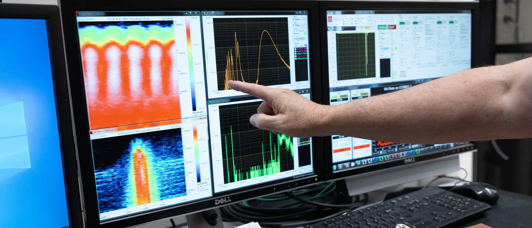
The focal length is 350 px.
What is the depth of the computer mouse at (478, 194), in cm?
97.4
